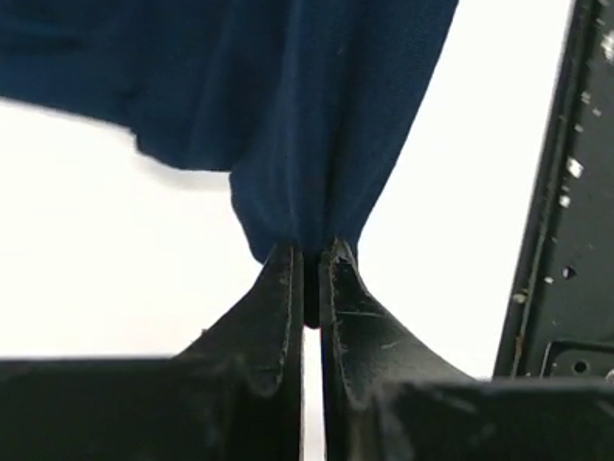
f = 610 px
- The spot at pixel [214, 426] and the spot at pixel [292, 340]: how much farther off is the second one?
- 5.2 centimetres.
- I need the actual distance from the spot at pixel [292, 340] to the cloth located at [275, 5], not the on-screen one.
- 22.9 centimetres.
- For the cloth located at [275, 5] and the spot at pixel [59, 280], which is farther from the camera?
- The spot at pixel [59, 280].
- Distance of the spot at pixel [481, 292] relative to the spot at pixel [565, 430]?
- 31.6 centimetres.
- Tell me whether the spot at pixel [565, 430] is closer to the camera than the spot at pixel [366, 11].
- Yes.
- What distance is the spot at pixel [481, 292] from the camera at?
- 33.6 centimetres.
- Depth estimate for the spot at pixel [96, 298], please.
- 34.5 centimetres.
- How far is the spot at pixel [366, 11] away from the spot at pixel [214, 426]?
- 15.0 centimetres.
